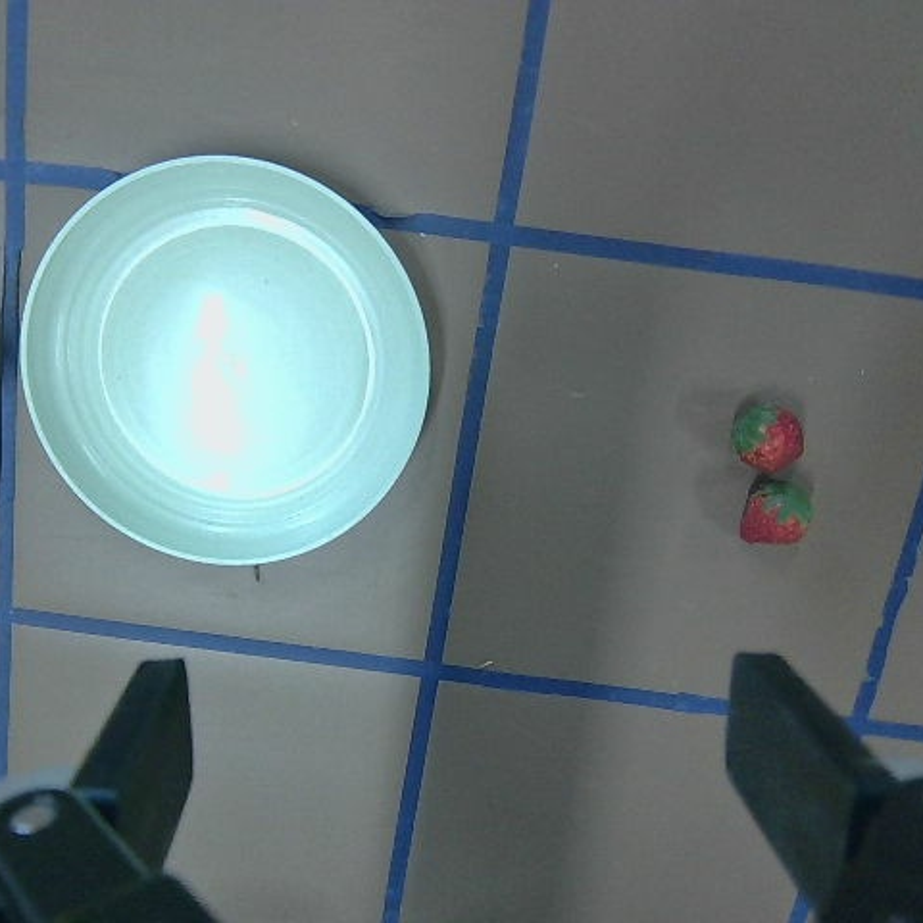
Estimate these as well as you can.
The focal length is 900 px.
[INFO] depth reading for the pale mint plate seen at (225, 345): 445 millimeters
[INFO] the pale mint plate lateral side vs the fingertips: Left
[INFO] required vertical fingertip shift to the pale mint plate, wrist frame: Up: 34 millimeters
